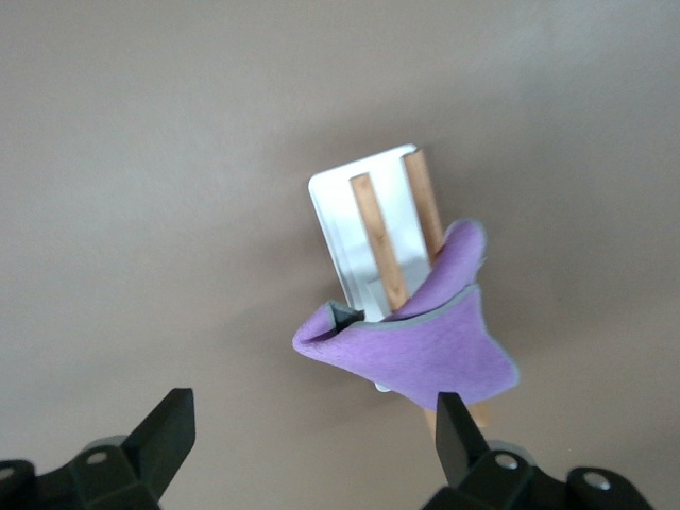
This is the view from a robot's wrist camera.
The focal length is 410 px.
The distance separating the fabric at (432,347) from the fingertips is 14.0 centimetres.
